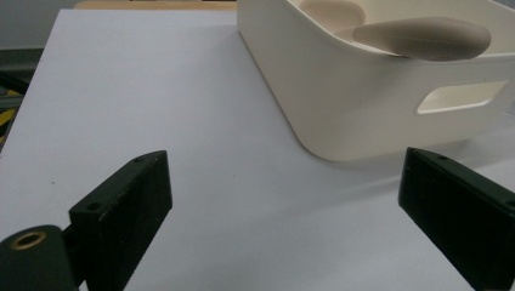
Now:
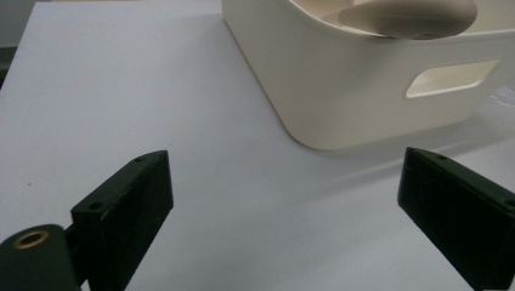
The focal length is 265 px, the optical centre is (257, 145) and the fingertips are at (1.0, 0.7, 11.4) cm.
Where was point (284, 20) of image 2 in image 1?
[301, 34]
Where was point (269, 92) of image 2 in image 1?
[281, 102]
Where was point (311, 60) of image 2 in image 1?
[326, 73]
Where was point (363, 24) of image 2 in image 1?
[378, 42]
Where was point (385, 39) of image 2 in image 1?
[400, 58]
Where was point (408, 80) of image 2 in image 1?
[420, 97]
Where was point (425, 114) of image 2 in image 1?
[435, 130]
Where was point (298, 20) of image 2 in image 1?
[315, 35]
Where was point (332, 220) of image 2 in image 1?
[340, 230]
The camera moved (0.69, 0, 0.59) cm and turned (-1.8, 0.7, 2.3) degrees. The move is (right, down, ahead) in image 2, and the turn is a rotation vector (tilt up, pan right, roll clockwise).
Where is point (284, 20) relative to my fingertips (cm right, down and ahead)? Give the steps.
Match in image 1: (301, 34)
Lens distortion: small
Corrected for the turn = (301, 34) rotated by (1.8, -0.7, -2.3) degrees = (294, 23)
Disparity in x = 294 − 284 = 10 px
Pixels from centre = 294 − 257 = 37 px
Depth = (focal length × move right − pixels from centre × move ahead) ÷ disparity = (265 × 0.69 − 37 × 0.59) ÷ 10 = (182.85 − 21.83) ÷ 10 = 161.02 ÷ 10 = 16.1 cm
Right of the camera = (x − centre x) × depth ÷ focal length = (284 − 257) × 16.1 ÷ 265 = 1.6 cm
Down from the camera = (y − centre y) × depth ÷ focal length = (20 − 145) × 16.1 ÷ 265 = -7.6 cm
From the fingertips = (right, down, depth) − fingertips = (1.6, -7.6, 16.1) − (1.0, 0.7, 11.4) = (0.6, -8.3, 4.7) cm
Between the fingers? no
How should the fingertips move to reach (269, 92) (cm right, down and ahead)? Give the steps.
Match in image 1: (281, 102)
Lens distortion: small
Corrected for the turn = (281, 102) rotated by (1.8, -0.7, -2.3) degrees = (276, 93)
Disparity in x = 276 − 269 = 7 px, too small to triangulate
Depth ≈ 22.5 cm
Right of the camera = (x − centre x) × depth ÷ focal length = (269 − 257) × 22.5 ÷ 265 = 1.0 cm
Down from the camera = (y − centre y) × depth ÷ focal length = (92 − 145) × 22.5 ÷ 265 = -4.5 cm
From the fingertips = (right, down, depth) − fingertips = (1.0, -4.5, 22.5) − (1.0, 0.7, 11.4) = (0.0, -5.2, 11.1) cm
Between the fingers? no
